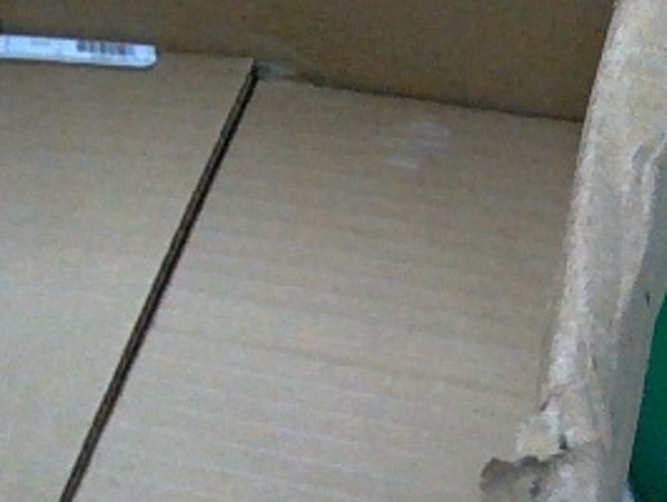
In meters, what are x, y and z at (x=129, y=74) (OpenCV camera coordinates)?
(-0.074, -0.064, 0.388)

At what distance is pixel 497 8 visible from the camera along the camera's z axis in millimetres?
313

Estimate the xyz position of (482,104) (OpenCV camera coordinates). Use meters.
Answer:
(0.052, -0.051, 0.351)

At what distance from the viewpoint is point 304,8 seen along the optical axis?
34.5cm

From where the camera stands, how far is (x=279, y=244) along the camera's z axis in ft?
1.098

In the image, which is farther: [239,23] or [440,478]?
[239,23]

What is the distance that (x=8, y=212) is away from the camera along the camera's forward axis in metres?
0.363

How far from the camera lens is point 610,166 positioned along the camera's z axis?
0.086 meters

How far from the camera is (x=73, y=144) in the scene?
14.73 inches

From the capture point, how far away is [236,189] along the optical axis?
351 millimetres

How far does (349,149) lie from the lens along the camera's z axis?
35.1 cm

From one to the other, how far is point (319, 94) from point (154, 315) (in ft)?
0.330

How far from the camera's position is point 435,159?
343 mm

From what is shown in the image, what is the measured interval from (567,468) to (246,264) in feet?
0.861

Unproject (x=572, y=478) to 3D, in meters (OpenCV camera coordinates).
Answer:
(0.018, 0.017, 0.074)

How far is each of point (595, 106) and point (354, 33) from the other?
0.862 ft

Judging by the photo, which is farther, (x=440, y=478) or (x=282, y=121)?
(x=282, y=121)

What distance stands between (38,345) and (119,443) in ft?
0.153

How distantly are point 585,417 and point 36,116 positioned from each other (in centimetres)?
34.1

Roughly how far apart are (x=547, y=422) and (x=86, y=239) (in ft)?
0.955
